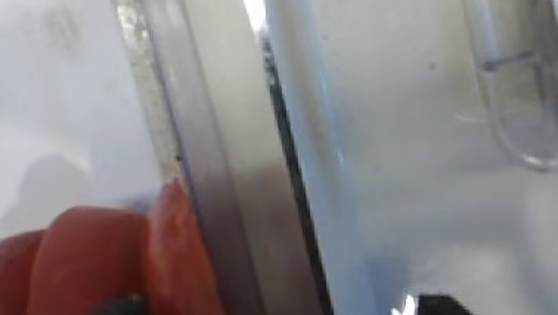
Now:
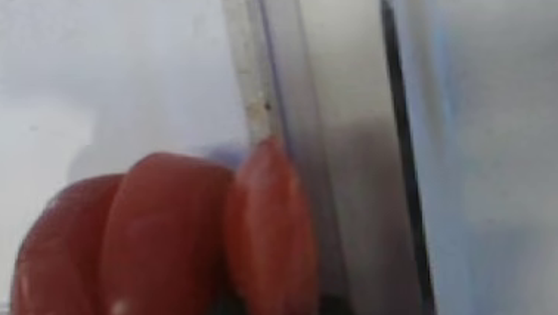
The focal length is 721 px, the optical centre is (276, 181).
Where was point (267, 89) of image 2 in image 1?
[175, 142]
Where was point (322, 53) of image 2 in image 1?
[224, 107]
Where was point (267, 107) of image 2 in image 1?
[178, 158]
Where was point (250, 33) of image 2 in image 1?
[157, 92]
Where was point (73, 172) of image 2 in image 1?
out of view
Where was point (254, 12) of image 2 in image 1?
[159, 73]
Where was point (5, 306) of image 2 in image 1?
out of view
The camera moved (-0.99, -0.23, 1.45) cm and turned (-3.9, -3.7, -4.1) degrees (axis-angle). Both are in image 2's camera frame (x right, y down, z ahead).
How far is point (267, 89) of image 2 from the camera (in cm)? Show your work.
Same point in image 1: (175, 142)
Lens distortion: small
Corrected for the turn = (175, 142) rotated by (3.9, 3.7, 4.1) degrees = (226, 88)
Shift in x = 226 − 267 = -41 px
Pixels from centre = 226 − 276 = -50 px
Depth = (focal length × move right − pixels from centre × move ahead) ÷ shift = (721 × (-0.99) − (-50) × 1.45) ÷ (-41) = (-713.79 − (-72.5)) ÷ (-41) = -641.29 ÷ (-41) = 15.6 cm
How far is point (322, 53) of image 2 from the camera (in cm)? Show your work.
Same point in image 1: (224, 107)
Lens distortion: small
Corrected for the turn = (224, 107) rotated by (3.9, 3.7, 4.1) degrees = (278, 55)
Shift in x = 278 − 322 = -44 px
Pixels from centre = 278 − 276 = 2 px
Depth = (focal length × move right − pixels from centre × move ahead) ÷ shift = (721 × (-0.99) − 2 × 1.45) ÷ (-44) = (-713.79 − 2.9) ÷ (-44) = -716.69 ÷ (-44) = 16.3 cm
